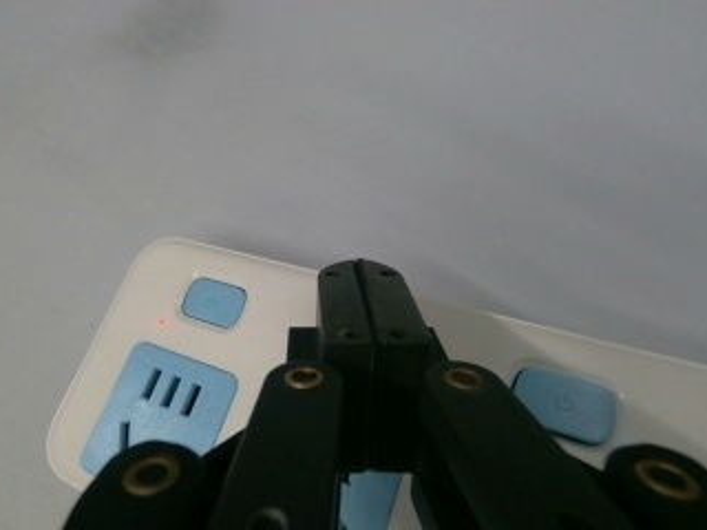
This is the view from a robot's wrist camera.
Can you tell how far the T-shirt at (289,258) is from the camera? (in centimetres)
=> I can't find the T-shirt in this picture.
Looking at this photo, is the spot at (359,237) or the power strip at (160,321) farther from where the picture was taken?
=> the spot at (359,237)
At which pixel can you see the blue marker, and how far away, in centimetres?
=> I can't spot any blue marker.
